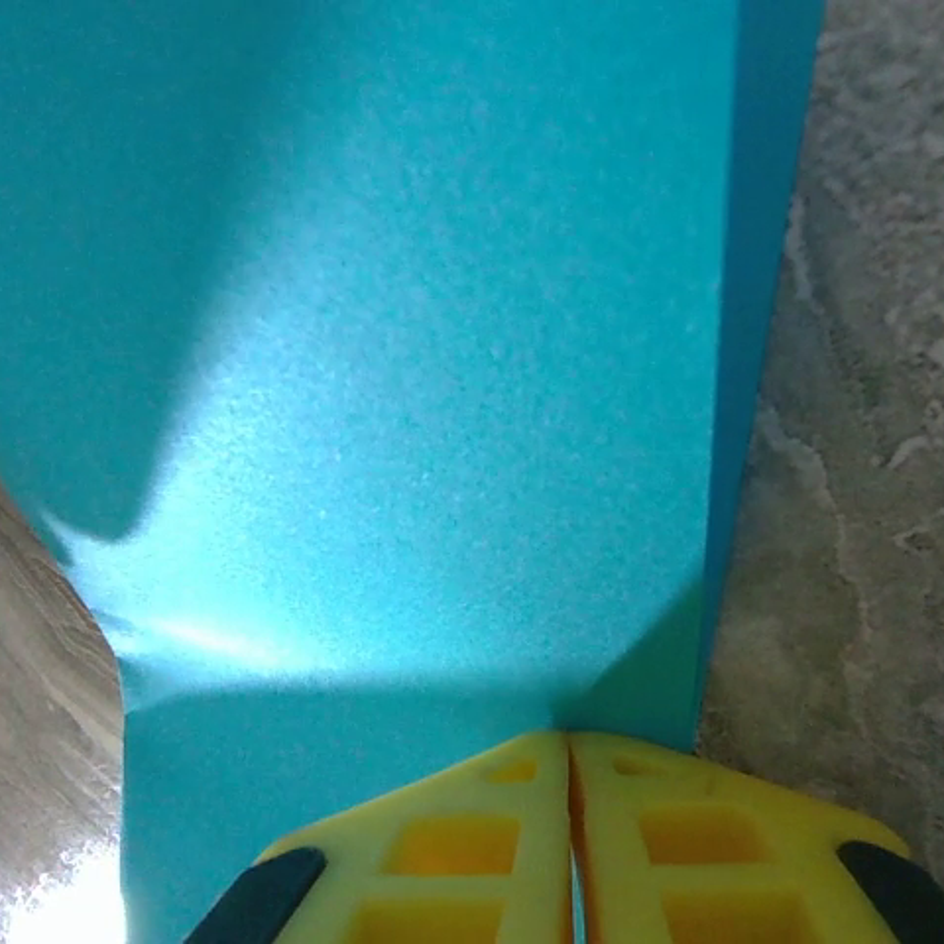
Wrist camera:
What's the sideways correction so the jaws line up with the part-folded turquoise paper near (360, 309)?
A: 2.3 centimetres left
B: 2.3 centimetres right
A

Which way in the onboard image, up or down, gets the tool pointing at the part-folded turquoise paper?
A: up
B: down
A

